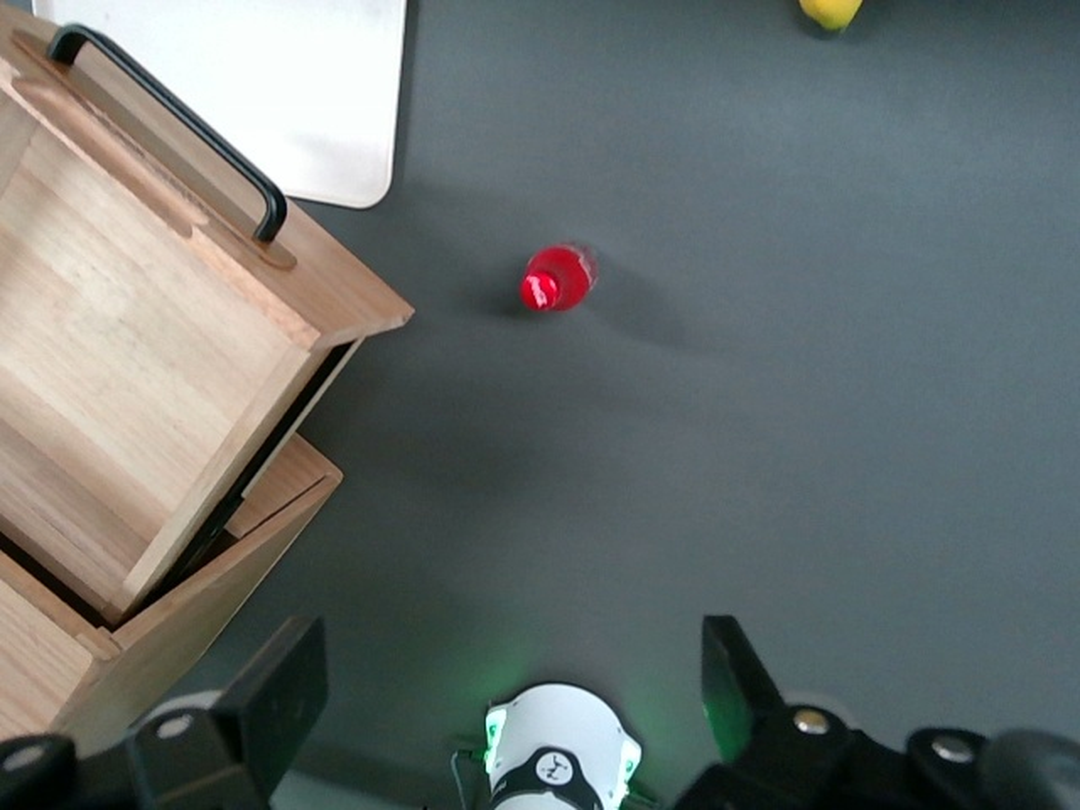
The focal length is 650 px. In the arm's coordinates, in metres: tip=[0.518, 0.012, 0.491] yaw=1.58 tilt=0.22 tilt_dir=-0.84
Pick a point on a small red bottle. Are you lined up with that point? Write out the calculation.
Small red bottle: pixel (561, 274)
Where the gripper would land: (625, 319)
Error right in the picture ≈ -0.038 m
Error up in the picture ≈ 0.056 m
Picture right, in the arm's axes = (cos(yaw), sin(yaw)) = (cos(1.58), sin(1.58)) = (-0.009, 1.000)
Picture up, in the arm's axes = (-sin(yaw), cos(yaw)) = (-1.000, -0.009)
Move = error right × picture right + error up × picture up = -0.038 × (-0.009, 1.000) + 0.056 × (-1.000, -0.009) = (-0.056, -0.039) m
Goal = tip + move = (0.518, 0.012) + (-0.056, -0.039) = (0.462, -0.027) m
Distance to move = √((-0.056)² + (-0.039)²) = 0.068 m
Lined up (within 0.02 m)? 0.068 ≥ 0.02, so no
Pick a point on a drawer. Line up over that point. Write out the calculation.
Drawer: pixel (80, 679)
Where the gripper would land: (625, 319)
Error right in the picture ≈ -0.334 m
Error up in the picture ≈ -0.185 m
Picture right, in the arm's axes = (cos(yaw), sin(yaw)) = (cos(1.58), sin(1.58)) = (-0.009, 1.000)
Picture up, in the arm's axes = (-sin(yaw), cos(yaw)) = (-1.000, -0.009)
Move = error right × picture right + error up × picture up = -0.334 × (-0.009, 1.000) + (-0.185) × (-1.000, -0.009) = (0.188, -0.332) m
Goal = tip + move = (0.518, 0.012) + (0.188, -0.332) = (0.706, -0.320) m
Distance to move = √(0.188² + (-0.332)²) = 0.382 m
Lined up before the move (within 0.02 m)? 0.382 ≥ 0.02, so no
